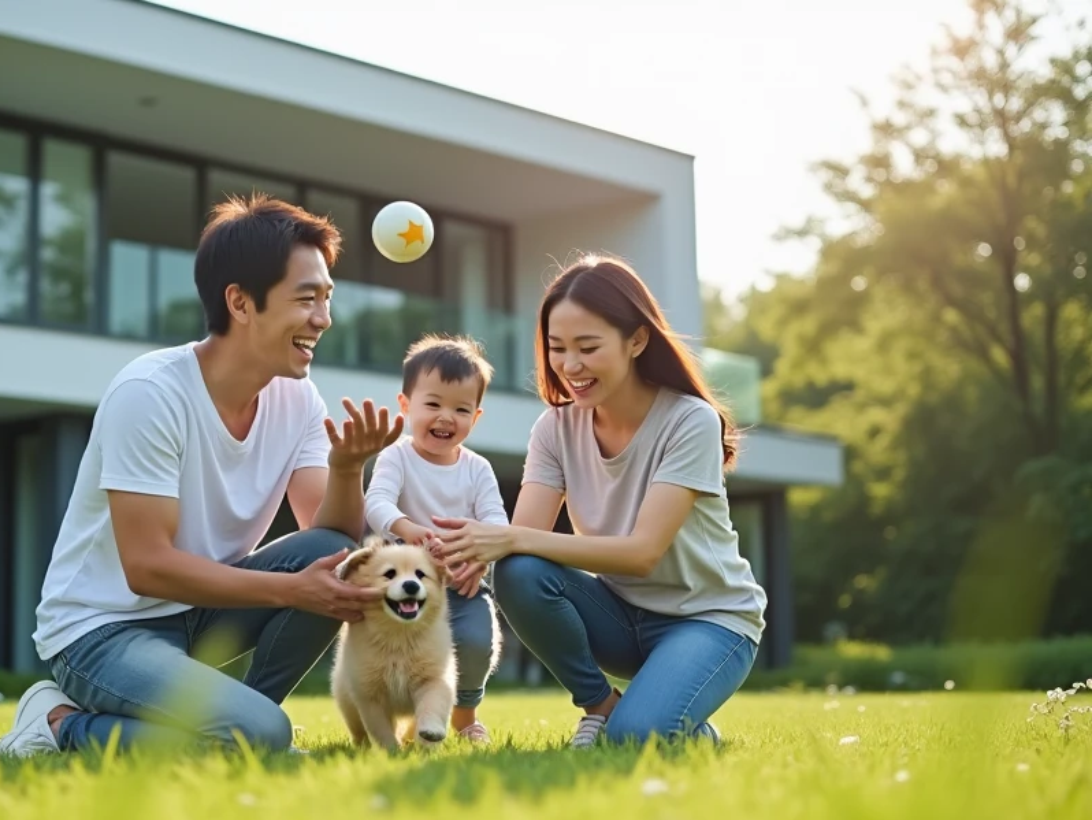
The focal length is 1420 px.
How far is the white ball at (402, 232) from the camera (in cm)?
599.6
